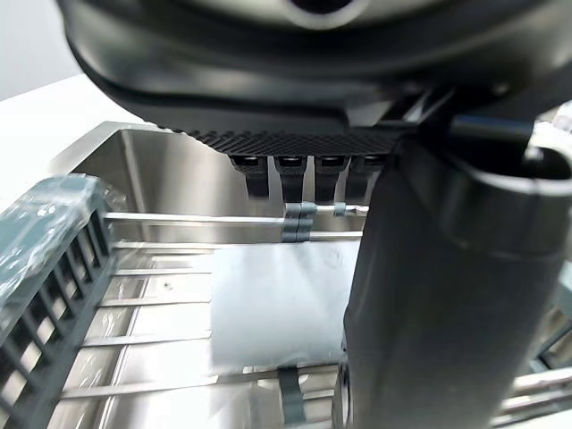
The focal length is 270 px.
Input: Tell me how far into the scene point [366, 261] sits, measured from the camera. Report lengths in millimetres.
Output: 69 millimetres.
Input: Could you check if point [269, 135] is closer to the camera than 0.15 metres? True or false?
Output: True.
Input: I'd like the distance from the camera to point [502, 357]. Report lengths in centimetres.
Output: 6 centimetres.
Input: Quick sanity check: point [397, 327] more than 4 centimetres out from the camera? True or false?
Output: True.
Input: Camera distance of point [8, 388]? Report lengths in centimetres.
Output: 12 centimetres.
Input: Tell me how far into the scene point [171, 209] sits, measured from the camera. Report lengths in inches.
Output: 15 inches.
